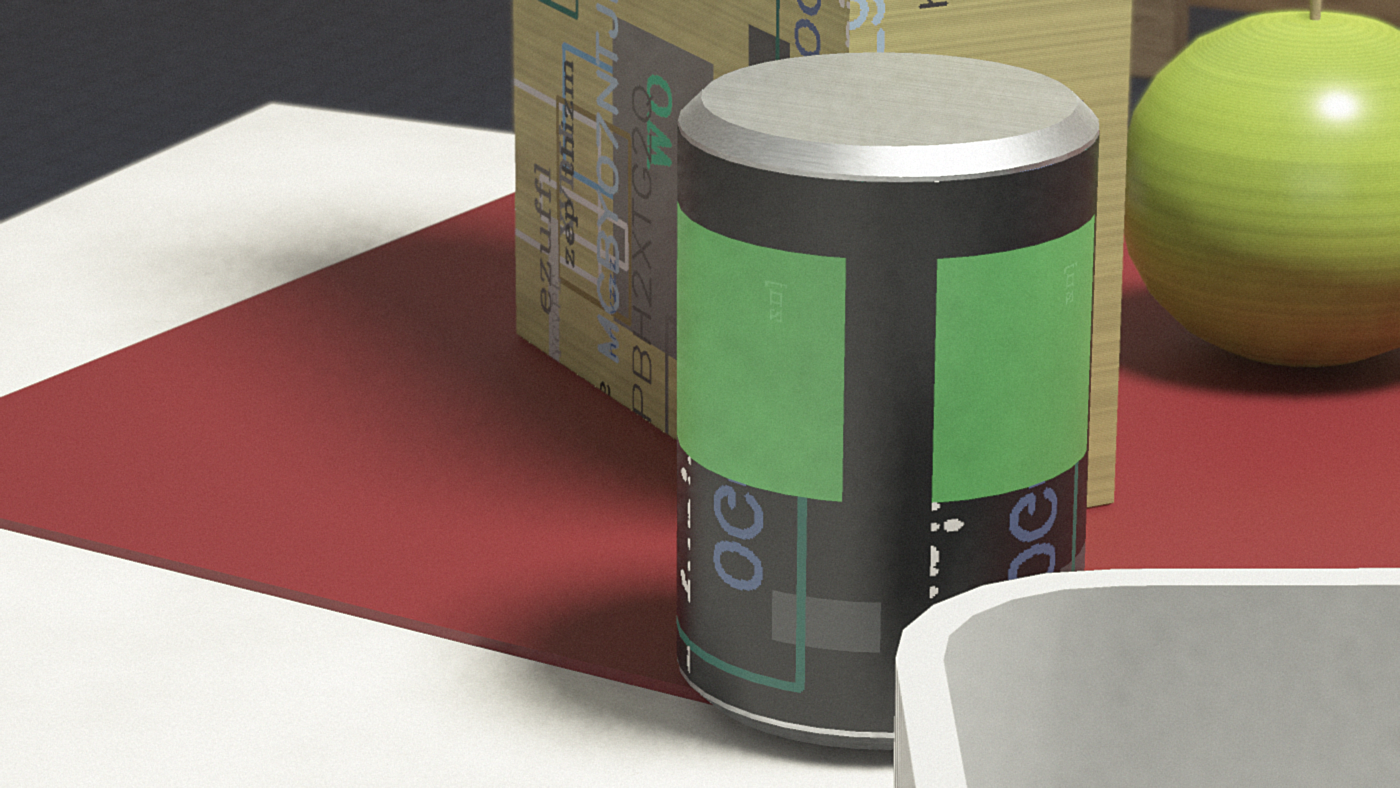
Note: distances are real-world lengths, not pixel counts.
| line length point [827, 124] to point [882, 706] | 10.2 centimeters |
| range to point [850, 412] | 73.2 centimeters |
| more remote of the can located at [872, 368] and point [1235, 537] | point [1235, 537] |
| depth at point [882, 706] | 74.8 centimeters |
